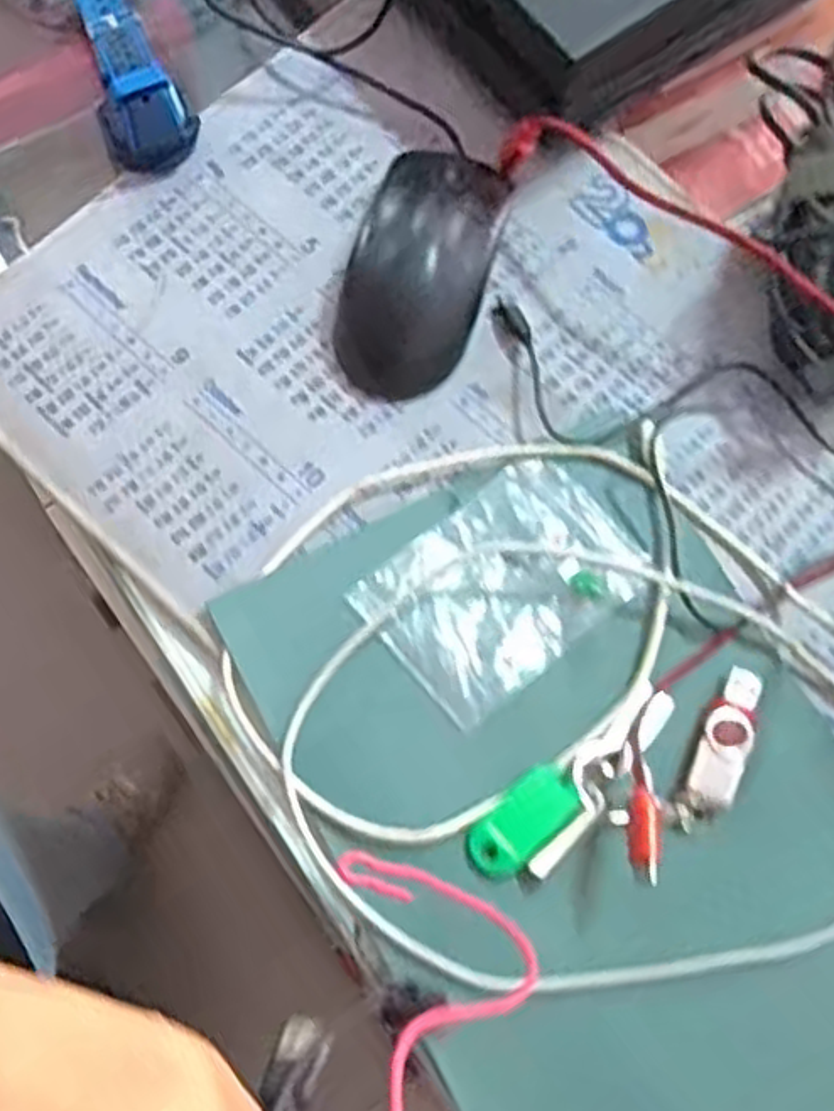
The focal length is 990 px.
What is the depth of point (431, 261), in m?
0.399
